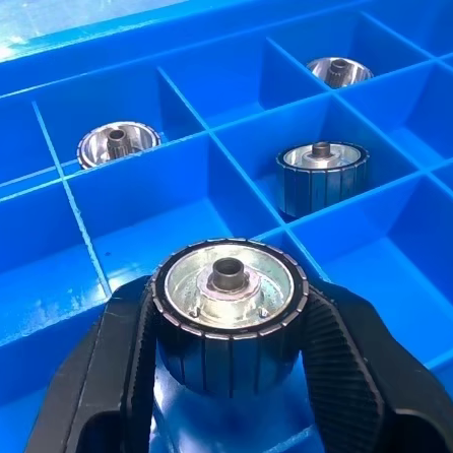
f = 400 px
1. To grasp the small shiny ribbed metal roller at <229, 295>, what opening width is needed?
roughly 31 mm
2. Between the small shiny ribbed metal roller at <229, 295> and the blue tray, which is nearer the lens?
the small shiny ribbed metal roller
